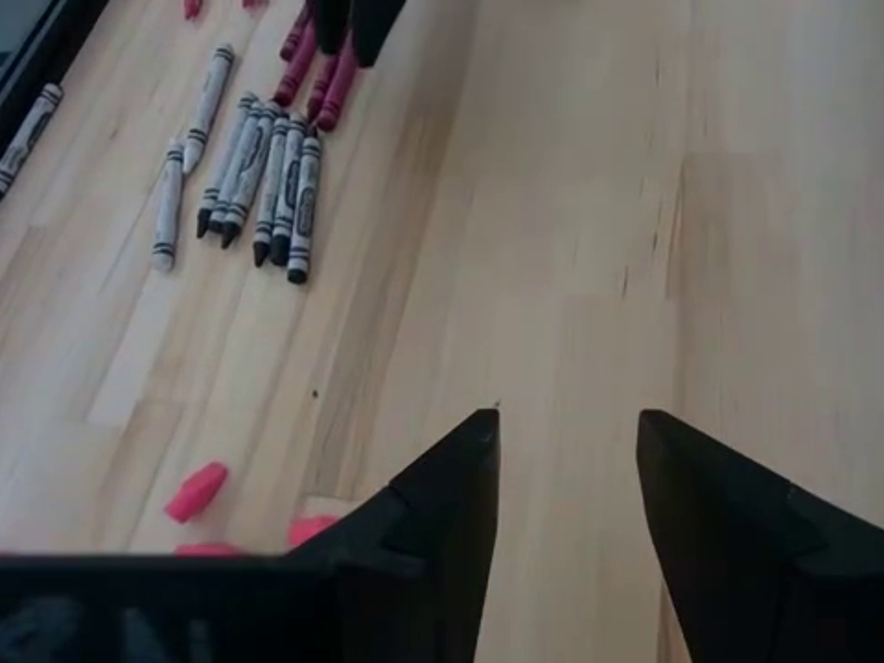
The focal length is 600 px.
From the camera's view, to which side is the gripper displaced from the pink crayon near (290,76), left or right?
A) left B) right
B
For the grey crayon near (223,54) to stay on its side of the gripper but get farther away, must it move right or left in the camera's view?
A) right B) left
B
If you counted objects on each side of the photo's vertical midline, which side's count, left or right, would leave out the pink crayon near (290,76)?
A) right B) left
A
